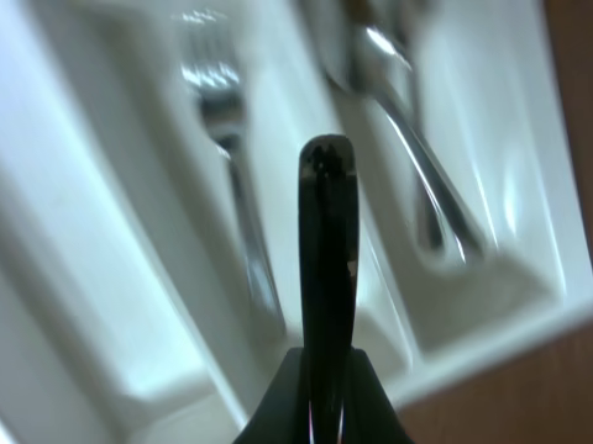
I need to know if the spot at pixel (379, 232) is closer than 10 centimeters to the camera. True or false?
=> False.
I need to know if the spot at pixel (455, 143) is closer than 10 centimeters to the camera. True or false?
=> False.
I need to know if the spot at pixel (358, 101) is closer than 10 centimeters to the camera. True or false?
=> False.
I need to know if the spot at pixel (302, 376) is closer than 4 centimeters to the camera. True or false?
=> False.
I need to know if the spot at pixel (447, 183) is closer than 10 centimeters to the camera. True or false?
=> False.
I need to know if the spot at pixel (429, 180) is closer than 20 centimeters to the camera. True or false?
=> False.
